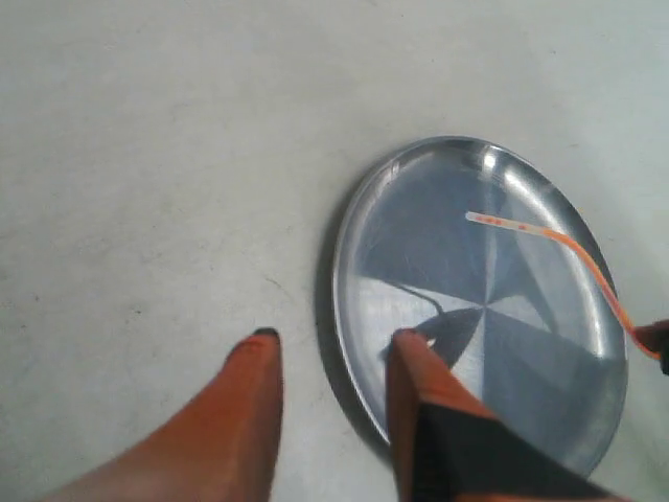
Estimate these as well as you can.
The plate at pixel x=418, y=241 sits 36.2 centimetres from the camera.
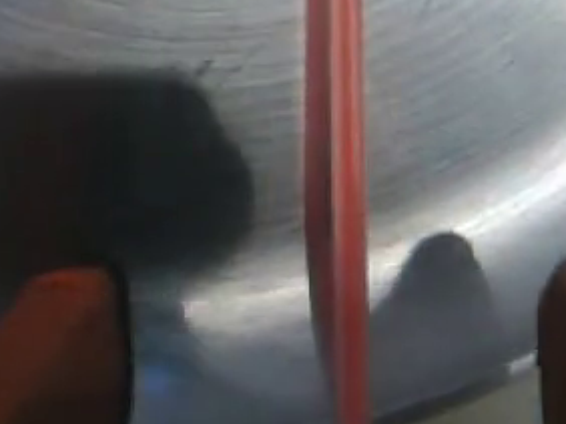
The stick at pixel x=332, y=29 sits 14.3 centimetres from the camera.
